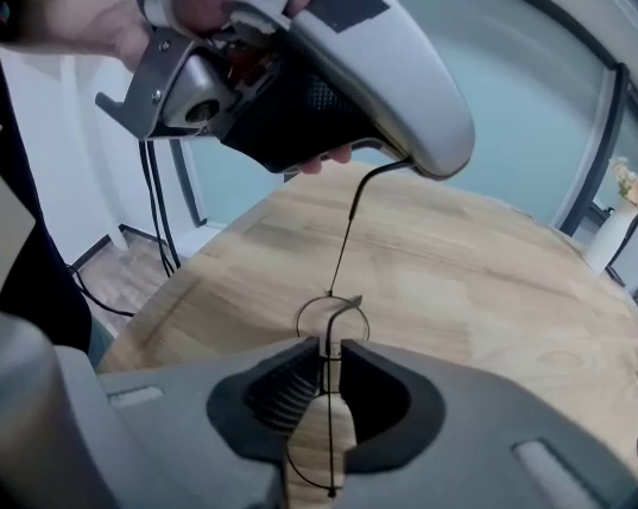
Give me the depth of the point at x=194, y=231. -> Its depth is about 1.38 metres.
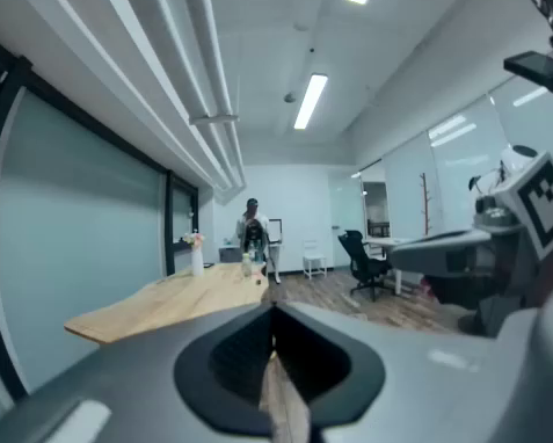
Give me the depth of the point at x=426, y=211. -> Its depth is about 2.32 metres.
